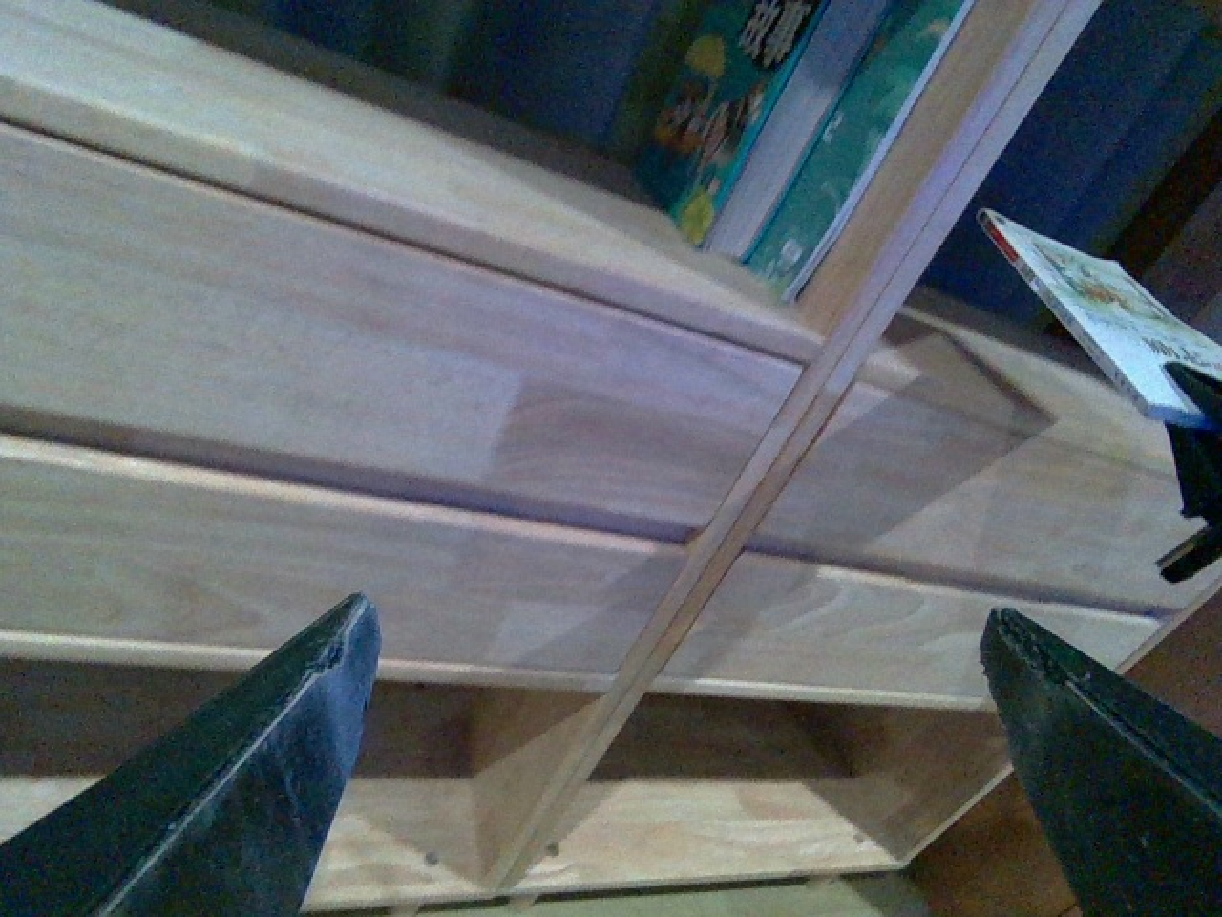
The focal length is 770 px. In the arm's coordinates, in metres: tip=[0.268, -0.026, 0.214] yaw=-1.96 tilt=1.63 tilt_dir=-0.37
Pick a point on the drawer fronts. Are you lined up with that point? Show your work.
Drawer fronts: at (382, 306)
Where the gripper would land if it went straight down: (543, 866)
Gap right in the picture ≈ -0.097 m
Gap up in the picture ≈ 0.282 m
Picture right, in the arm's axes = (cos(yaw), sin(yaw)) = (cos(-1.96), sin(-1.96)) = (-0.379, -0.925)
Picture up, in the arm's axes = (-sin(yaw), cos(yaw)) = (0.925, -0.379)
Move = gap right * picture right + gap up * picture up = -0.097 * (-0.379, -0.925) + 0.282 * (0.925, -0.379) = (0.298, -0.017) m
Goal = tip + move = (0.268, -0.026) + (0.298, -0.017) = (0.566, -0.043) m
Distance to move = sqrt(0.298^2 + (-0.017)^2) = 0.298 m
Lined up (within 0.02 m)? 0.298 >= 0.02, so no
